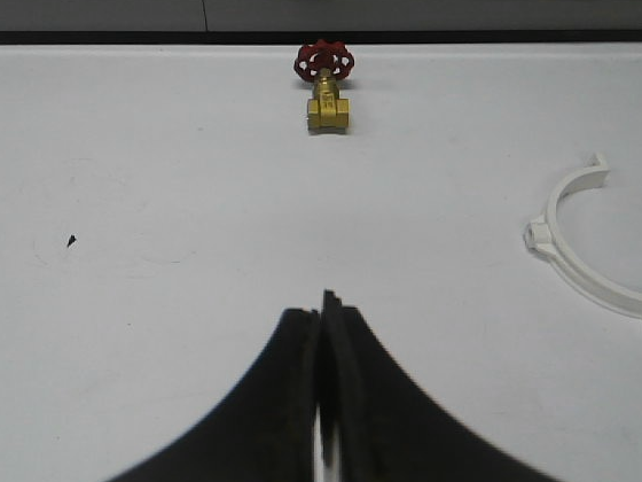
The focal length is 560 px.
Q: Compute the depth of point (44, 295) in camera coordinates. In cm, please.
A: Maybe 36.8 centimetres.
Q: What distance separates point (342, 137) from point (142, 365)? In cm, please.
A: Straight line: 23.8 centimetres.
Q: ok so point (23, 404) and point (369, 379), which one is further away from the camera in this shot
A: That would be point (23, 404).
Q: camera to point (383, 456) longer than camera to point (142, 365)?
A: No.
